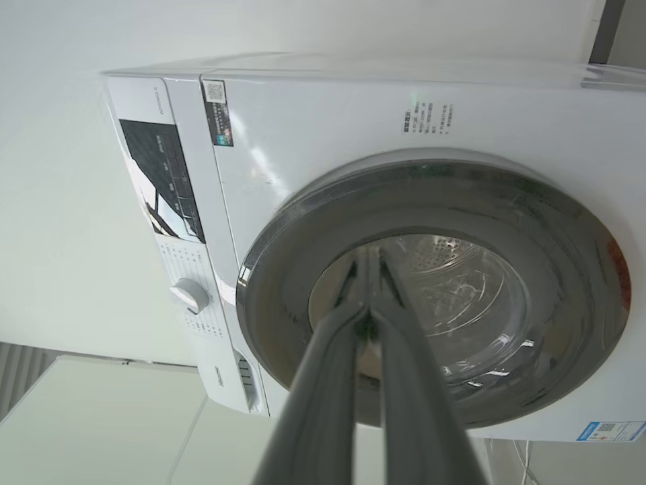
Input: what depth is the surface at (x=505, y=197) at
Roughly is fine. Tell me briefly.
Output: I'd estimate 12 in.
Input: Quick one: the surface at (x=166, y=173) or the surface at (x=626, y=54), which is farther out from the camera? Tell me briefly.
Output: It's the surface at (x=626, y=54).
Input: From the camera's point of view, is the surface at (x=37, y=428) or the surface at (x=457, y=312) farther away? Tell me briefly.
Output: The surface at (x=37, y=428) is the more distant one.
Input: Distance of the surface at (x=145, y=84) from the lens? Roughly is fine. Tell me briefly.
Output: That's 14 in.
